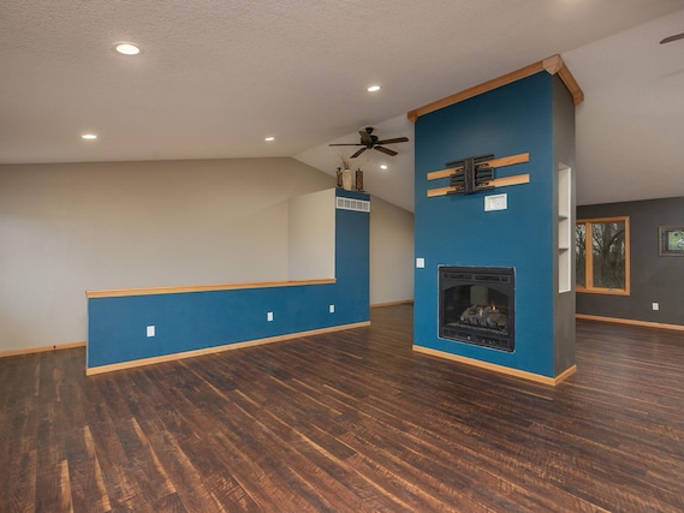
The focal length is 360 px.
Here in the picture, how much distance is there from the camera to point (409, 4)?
2.33 m

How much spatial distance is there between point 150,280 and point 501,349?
17.7 feet

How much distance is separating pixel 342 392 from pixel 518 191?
2764mm

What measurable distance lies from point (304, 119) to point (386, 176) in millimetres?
3107

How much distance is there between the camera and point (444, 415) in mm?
2860

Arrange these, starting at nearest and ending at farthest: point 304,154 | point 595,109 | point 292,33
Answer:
point 292,33 → point 595,109 → point 304,154

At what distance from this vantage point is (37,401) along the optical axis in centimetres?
333

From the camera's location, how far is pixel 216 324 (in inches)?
193

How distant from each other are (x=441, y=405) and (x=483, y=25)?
3.08 metres

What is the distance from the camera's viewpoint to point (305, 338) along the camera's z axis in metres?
5.61

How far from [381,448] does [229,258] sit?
5.22 m

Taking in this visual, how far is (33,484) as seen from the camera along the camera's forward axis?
2.10 meters

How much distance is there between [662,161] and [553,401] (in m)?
4.18

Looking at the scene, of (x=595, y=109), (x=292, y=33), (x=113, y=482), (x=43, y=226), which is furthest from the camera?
(x=43, y=226)

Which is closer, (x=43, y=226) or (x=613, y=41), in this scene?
(x=613, y=41)

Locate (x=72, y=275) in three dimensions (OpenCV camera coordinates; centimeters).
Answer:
(-401, 29, 545)

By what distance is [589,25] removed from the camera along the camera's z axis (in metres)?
2.78

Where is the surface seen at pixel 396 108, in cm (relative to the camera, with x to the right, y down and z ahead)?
(69, -188, 450)

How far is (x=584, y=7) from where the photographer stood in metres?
2.50

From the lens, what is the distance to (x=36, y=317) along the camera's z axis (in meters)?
5.22

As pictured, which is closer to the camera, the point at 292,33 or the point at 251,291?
the point at 292,33

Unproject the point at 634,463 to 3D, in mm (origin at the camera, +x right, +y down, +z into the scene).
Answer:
(1822, 1288, 2155)

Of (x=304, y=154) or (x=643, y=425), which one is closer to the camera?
(x=643, y=425)
